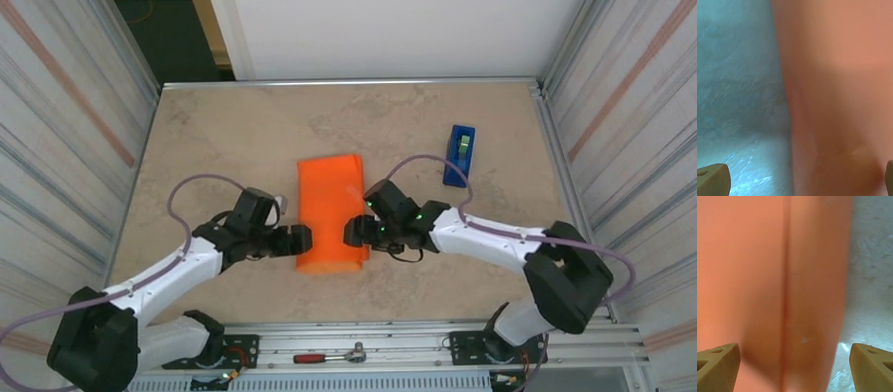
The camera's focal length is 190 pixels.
<question>Is the gripper going to be short of the paper at (x=869, y=83) even after moving 0.01 m in the direction it points?</question>
<answer>yep</answer>
<question>Which way should the end effector shift to line up with the paper at (x=869, y=83), left or right?</question>
<answer>Going by the photo, right.</answer>
<question>To line the tool tip up with the paper at (x=869, y=83), do you move up or down in the image?</question>
<answer>I'd say up.</answer>
